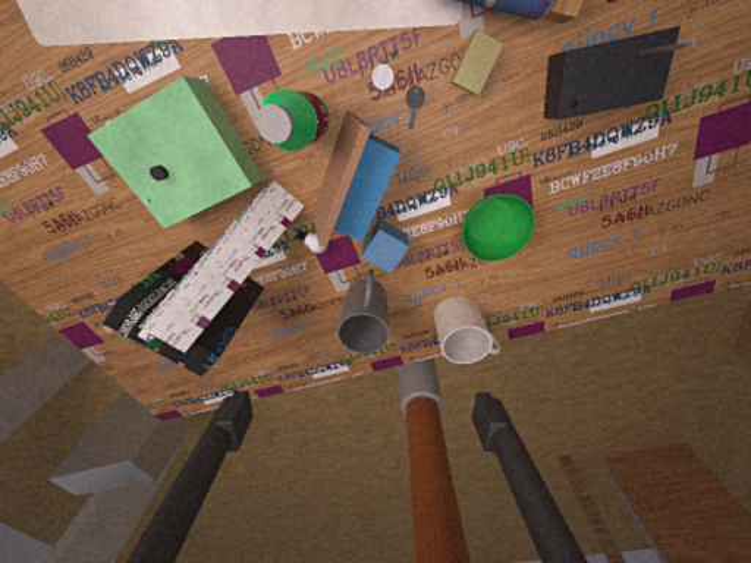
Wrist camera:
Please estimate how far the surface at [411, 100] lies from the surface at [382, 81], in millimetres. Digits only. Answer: 41
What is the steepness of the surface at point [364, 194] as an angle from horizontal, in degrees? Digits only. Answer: 0
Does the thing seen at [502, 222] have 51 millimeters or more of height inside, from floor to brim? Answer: no
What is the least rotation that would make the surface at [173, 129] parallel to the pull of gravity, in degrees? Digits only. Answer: 90
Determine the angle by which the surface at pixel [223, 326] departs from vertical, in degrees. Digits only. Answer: 0
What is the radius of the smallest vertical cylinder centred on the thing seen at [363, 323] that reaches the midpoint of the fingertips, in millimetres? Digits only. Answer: 172
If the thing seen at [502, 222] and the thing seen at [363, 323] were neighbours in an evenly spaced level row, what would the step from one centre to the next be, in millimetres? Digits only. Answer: 230
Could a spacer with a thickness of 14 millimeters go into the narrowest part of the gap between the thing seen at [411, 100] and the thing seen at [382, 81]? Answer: yes
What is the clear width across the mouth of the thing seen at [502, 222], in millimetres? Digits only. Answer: 93
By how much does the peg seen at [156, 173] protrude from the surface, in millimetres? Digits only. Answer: 10
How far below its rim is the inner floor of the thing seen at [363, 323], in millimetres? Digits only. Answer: 97
